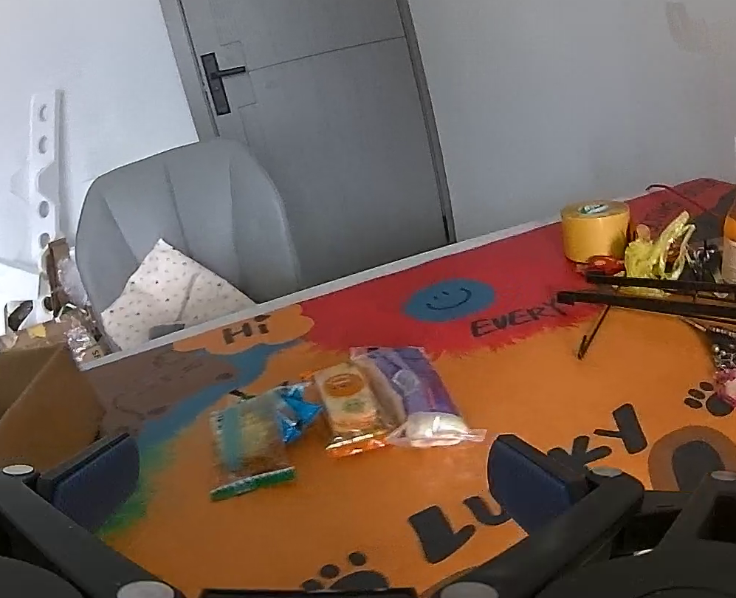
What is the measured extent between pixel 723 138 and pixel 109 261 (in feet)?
3.980

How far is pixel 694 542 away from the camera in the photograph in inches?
2.50

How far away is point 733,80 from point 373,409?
2.537ft

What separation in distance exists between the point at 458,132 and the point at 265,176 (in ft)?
3.270

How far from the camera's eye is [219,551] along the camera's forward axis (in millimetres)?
313

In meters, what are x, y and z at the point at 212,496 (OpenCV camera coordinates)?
(-0.107, 0.139, 0.360)

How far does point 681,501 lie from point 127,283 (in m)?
1.161

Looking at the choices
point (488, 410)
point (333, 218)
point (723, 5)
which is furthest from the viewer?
point (333, 218)

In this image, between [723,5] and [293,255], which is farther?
[293,255]

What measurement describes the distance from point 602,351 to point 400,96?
5.878ft

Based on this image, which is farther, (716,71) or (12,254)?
(12,254)

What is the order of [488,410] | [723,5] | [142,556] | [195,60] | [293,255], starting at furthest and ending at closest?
[195,60]
[293,255]
[723,5]
[488,410]
[142,556]

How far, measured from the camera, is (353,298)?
620 mm

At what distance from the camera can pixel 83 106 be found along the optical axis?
5.653 feet

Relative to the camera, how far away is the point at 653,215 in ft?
2.162

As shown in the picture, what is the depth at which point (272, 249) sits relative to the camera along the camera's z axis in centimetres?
113.4

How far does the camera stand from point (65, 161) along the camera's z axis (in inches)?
69.58

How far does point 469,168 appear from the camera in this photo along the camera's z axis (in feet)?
6.201

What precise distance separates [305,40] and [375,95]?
0.335m

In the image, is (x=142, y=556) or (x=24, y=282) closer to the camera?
(x=142, y=556)

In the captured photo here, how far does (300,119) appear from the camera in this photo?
6.426 feet

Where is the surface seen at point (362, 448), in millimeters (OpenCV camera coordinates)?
(-3, 103, 374)

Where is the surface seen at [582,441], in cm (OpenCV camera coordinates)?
(14.4, 9.3, 34.0)
